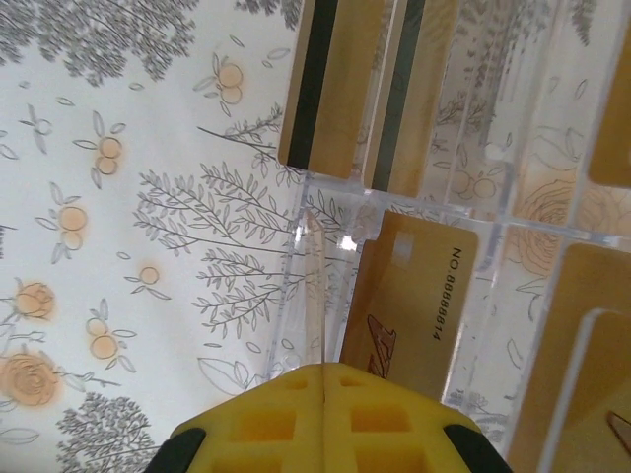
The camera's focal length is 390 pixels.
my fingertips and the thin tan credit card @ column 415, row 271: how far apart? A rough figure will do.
4 cm

